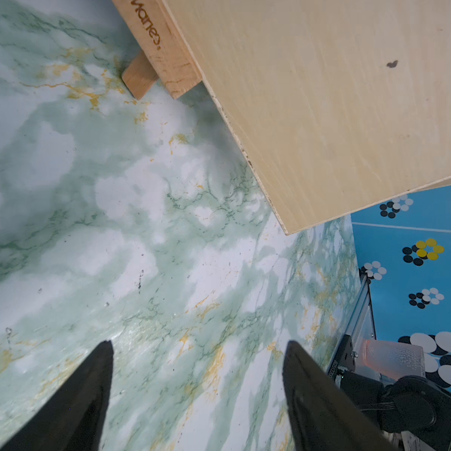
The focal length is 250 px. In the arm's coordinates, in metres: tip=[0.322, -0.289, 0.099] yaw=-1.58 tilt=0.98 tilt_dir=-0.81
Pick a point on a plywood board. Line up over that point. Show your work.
Plywood board: at (370, 97)
Where the gripper would land: (95, 318)
Offset right in the picture ≈ 0.105 m
Offset up in the picture ≈ 0.122 m
Picture right, in the arm's axes = (cos(yaw), sin(yaw)) = (cos(-1.58), sin(-1.58)) = (-0.009, -1.000)
Picture up, in the arm's axes = (-sin(yaw), cos(yaw)) = (1.000, -0.009)
Move = offset right * picture right + offset up * picture up = 0.105 * (-0.009, -1.000) + 0.122 * (1.000, -0.009) = (0.121, -0.106) m
Goal = tip + move = (0.322, -0.289) + (0.121, -0.106) = (0.443, -0.395) m
Length of the move = sqrt(0.121^2 + (-0.106)^2) = 0.161 m
Lined up before the move (within 0.02 m)? 0.161 >= 0.02, so no
